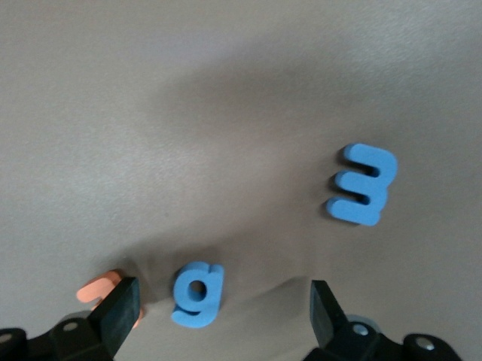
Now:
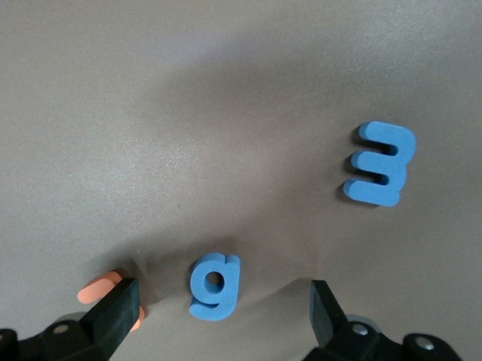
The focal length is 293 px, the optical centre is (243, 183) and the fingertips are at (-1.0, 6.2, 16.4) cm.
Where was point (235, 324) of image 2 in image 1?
[220, 328]
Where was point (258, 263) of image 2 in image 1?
[242, 273]
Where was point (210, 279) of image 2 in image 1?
[193, 287]
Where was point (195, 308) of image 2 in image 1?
[177, 315]
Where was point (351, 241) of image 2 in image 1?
[332, 256]
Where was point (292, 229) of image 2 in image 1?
[276, 241]
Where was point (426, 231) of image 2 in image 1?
[404, 250]
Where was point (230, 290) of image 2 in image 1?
[212, 298]
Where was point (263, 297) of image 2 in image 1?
[245, 305]
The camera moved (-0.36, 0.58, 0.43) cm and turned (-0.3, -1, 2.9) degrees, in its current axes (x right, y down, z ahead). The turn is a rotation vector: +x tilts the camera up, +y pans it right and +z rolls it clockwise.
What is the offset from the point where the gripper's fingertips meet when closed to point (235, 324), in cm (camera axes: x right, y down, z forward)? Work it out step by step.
Same point in image 1: (220, 328)
Lens distortion: small
Without the rotation = (220, 328) rotated by (0.3, 1, -2.9) degrees = (232, 327)
Disparity in x = 232 - 235 = -3 px, too small to triangulate
Estimated depth ≈ 15.4 cm
Right of the camera = (x - centre x) * depth / focal length = (235 - 243) * 15.4 / 293 = -0.4 cm
Down from the camera = (y - centre y) * depth / focal length = (324 - 183) * 15.4 / 293 = 7.4 cm
From the fingertips = (right, down, depth) - fingertips = (-0.4, 7.4, 15.4) - (-1.0, 6.2, 16.4) = (0.6, 1.2, -1.0) cm
Would the fingertips close on that exact spot? maybe
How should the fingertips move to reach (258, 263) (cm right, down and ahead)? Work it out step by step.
Same point in image 1: (242, 273)
Lens distortion: small
Without the rotation = (242, 273) rotated by (0.3, 1, -2.9) degrees = (252, 271)
Disparity in y = 271 - 263 = 8 px, too small to triangulate
Estimated depth ≈ 14.8 cm
Right of the camera = (x - centre x) * depth / focal length = (258 - 243) * 14.8 / 293 = 0.8 cm
Down from the camera = (y - centre y) * depth / focal length = (263 - 183) * 14.8 / 293 = 4.0 cm
From the fingertips = (right, down, depth) - fingertips = (0.8, 4.0, 14.8) - (-1.0, 6.2, 16.4) = (1.8, -2.2, -1.6) cm
Would the fingertips close on that exact spot? no
